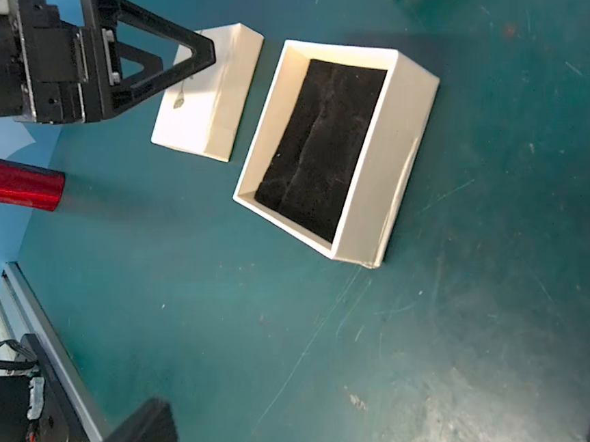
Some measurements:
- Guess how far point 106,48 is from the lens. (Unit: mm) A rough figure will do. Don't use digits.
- Two hundred sixty-two millimetres.
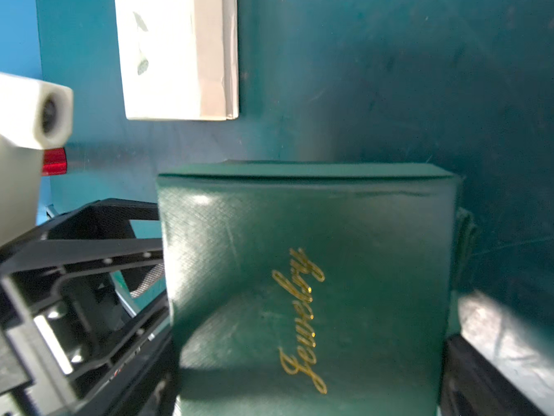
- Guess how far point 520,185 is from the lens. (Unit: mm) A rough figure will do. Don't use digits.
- Ninety-three millimetres.
